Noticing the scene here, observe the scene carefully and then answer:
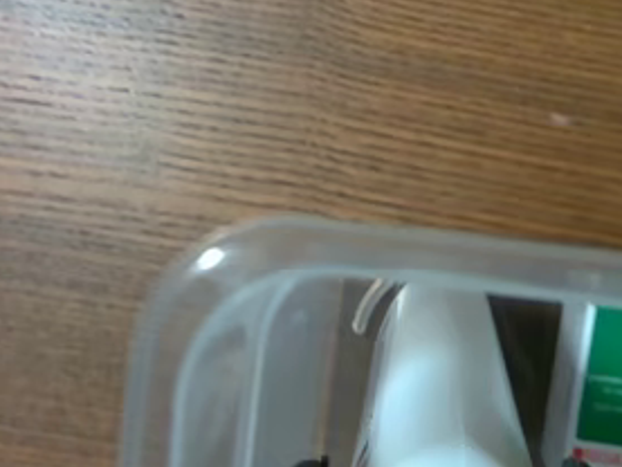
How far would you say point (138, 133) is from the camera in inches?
7.74

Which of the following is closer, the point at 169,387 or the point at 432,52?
the point at 432,52

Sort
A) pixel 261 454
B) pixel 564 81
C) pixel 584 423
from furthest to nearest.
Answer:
pixel 261 454 > pixel 564 81 > pixel 584 423

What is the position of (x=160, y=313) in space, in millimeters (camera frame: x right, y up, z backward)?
(-38, -21, -200)

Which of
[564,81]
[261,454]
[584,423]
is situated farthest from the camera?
[261,454]

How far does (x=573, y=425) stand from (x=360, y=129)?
89 mm

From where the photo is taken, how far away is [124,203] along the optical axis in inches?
7.84

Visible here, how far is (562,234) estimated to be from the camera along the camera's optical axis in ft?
0.59

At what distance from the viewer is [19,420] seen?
0.691 ft

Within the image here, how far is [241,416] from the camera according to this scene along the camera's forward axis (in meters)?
0.20

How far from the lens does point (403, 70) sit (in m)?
0.18

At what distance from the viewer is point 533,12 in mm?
175

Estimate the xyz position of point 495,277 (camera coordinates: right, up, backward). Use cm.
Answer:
(4.4, -1.0, -17.0)

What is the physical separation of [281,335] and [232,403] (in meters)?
0.02

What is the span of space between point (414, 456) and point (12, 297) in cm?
14.9

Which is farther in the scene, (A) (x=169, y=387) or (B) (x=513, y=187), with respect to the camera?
(A) (x=169, y=387)

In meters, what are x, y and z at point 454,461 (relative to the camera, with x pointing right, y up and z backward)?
(0.017, -0.028, -0.086)

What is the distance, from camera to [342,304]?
0.19m

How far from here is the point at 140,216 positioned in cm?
19.9

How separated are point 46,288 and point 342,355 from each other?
79mm

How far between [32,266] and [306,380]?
7.7 centimetres

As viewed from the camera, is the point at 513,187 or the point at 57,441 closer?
the point at 513,187

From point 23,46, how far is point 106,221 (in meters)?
0.05
